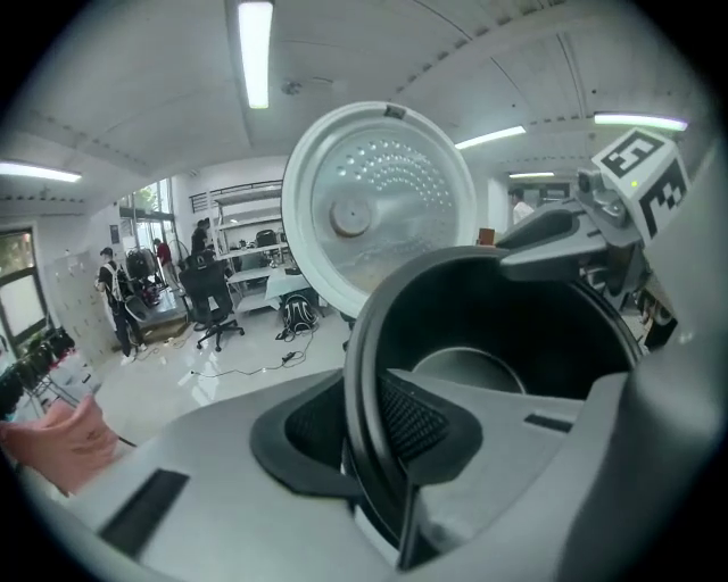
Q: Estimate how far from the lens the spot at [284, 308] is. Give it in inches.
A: Roughly 77.0 in.
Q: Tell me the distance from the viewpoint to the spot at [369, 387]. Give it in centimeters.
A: The spot at [369, 387] sits about 9.5 cm away.
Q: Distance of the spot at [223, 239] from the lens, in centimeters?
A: About 229.2 cm.
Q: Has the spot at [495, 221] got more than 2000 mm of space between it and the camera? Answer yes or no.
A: Yes
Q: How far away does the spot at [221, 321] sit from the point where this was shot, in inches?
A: Close to 68.9 in.
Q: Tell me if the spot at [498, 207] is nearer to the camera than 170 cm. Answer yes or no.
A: No
